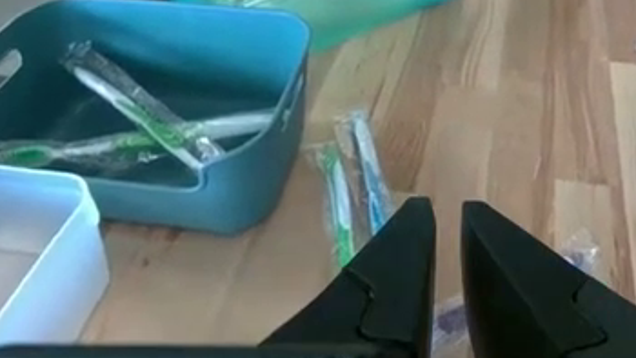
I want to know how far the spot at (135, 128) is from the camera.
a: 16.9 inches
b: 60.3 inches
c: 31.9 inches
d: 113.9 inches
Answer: a: 16.9 inches
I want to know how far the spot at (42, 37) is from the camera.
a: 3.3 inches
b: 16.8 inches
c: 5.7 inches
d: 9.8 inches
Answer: b: 16.8 inches
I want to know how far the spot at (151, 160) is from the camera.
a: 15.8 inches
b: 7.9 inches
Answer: a: 15.8 inches
